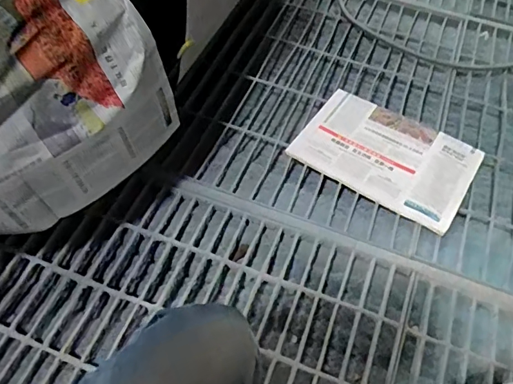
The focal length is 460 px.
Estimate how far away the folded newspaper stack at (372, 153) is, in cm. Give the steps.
Edge pixels: (310, 120), (465, 197)
True size ≈ 40.6 cm
Size in pixels = √((465 - 310)² + (197 - 120)²) = 173 px
Distance from the camera = focal length · true size / size in pixels = 460 · 40.6 / 173 = 108.0 cm
